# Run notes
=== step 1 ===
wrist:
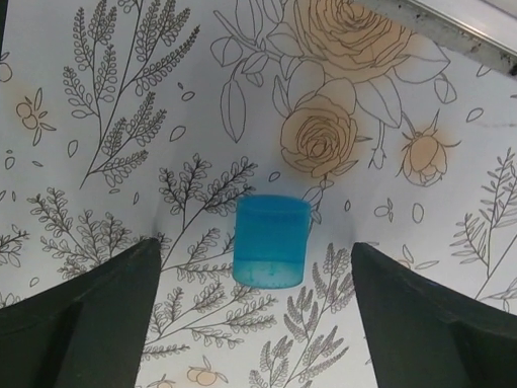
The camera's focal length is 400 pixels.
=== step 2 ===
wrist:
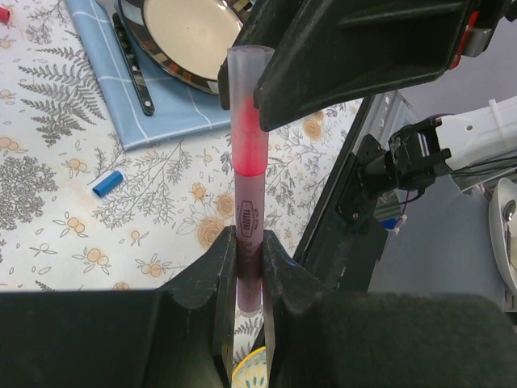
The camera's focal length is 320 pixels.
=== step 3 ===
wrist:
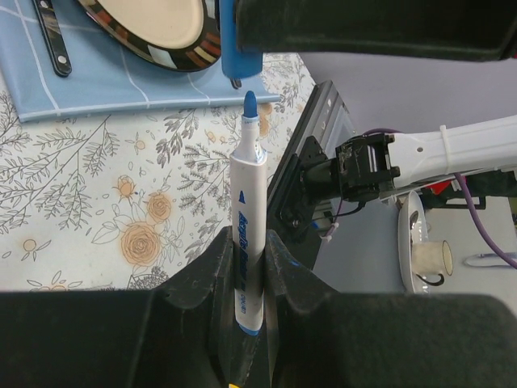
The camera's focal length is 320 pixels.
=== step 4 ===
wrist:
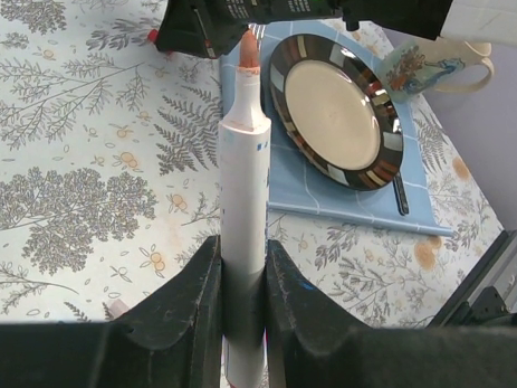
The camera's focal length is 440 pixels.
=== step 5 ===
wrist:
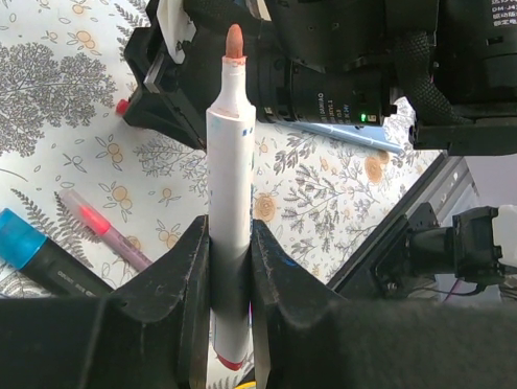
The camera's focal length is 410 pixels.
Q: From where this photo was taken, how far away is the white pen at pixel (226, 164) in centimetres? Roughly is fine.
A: 10
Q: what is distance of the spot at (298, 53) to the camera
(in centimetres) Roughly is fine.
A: 19
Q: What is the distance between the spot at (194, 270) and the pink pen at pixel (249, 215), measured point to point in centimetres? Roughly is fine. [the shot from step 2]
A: 3
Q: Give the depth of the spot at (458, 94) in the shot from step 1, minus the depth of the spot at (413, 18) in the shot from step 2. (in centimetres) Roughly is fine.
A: 3
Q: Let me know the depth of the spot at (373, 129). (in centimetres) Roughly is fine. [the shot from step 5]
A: 59
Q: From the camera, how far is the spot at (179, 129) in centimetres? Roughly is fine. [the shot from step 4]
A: 44
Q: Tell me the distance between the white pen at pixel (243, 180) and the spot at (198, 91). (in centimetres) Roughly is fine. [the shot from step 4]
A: 39
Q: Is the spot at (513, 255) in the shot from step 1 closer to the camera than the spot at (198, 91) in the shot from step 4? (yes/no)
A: Yes
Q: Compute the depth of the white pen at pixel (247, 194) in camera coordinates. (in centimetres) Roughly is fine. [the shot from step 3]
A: 10
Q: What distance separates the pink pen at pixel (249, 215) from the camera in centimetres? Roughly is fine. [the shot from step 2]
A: 12
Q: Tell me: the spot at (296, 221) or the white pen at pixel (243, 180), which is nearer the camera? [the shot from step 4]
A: white pen at pixel (243, 180)
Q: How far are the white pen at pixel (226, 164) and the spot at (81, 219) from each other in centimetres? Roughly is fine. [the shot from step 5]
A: 23
